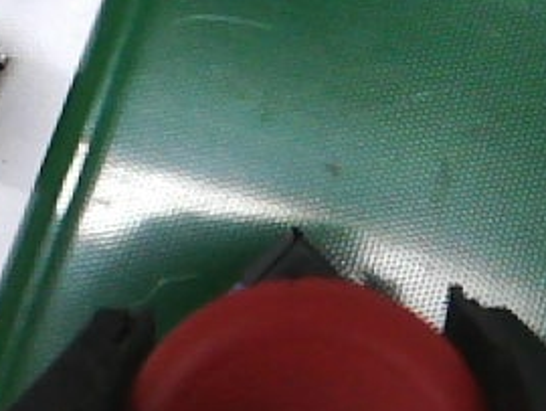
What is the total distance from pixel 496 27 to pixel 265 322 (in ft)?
0.302

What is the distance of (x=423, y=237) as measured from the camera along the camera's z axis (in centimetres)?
17.2

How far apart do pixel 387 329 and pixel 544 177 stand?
79 mm

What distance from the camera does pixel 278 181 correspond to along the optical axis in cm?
17.3

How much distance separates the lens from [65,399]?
0.324ft

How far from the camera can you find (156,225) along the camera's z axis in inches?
6.79

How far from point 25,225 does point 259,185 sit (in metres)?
0.042

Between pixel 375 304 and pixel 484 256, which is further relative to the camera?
pixel 484 256

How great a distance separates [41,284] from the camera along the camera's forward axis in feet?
0.565

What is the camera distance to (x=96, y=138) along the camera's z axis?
174mm

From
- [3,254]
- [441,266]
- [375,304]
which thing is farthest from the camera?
[3,254]

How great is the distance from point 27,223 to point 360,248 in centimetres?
5.8

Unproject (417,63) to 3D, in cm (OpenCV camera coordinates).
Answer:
(2.6, -2.5, 17.4)

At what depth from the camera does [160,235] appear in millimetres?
172

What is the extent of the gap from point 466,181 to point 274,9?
0.149 ft

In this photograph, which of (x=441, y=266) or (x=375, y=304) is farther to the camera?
(x=441, y=266)

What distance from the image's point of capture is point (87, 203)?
0.173m

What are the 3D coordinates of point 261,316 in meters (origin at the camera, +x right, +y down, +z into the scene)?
(-0.001, 0.012, 0.104)

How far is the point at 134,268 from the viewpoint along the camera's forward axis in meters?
0.172

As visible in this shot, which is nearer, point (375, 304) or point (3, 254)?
point (375, 304)

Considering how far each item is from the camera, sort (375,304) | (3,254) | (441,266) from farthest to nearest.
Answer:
1. (3,254)
2. (441,266)
3. (375,304)

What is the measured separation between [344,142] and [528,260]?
0.038m

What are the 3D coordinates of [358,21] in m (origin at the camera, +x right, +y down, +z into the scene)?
(0.015, -0.033, 0.174)
